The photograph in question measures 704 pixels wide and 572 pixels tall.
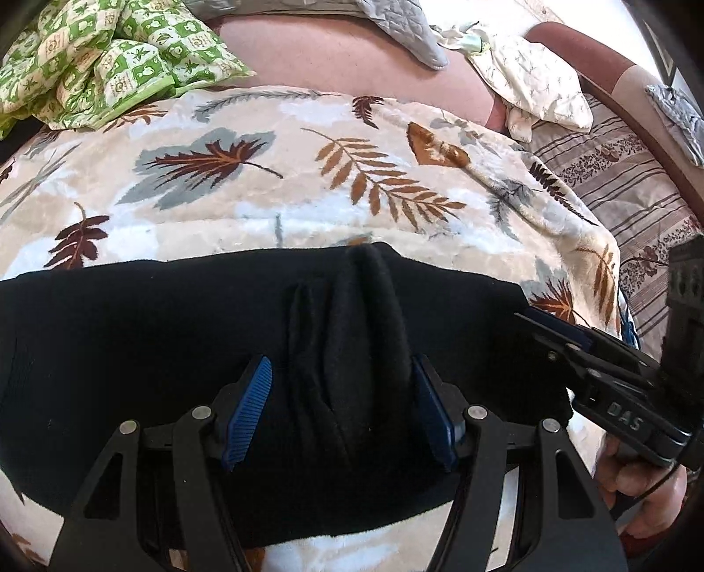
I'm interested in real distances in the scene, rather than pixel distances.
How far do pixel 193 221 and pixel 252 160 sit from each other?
9.3cm

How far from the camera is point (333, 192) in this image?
0.225 meters

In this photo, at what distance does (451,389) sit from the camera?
87mm

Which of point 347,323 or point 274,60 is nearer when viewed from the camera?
point 347,323

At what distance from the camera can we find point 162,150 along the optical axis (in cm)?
21.0

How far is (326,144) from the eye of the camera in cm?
27.0

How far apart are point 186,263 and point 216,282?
0.086ft

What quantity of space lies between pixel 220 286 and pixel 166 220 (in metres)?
0.097

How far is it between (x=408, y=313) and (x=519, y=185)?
35.8 cm

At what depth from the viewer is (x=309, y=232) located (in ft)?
0.626

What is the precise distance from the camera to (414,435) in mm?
100

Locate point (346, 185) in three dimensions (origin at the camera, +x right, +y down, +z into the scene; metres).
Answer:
(0.008, -0.094, 0.236)

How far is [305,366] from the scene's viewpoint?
10.8cm

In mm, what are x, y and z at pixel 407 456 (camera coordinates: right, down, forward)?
(30, 72, 96)

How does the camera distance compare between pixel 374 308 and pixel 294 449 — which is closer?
pixel 294 449

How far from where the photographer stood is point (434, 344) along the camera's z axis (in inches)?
4.99

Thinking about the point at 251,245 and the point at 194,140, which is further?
the point at 194,140
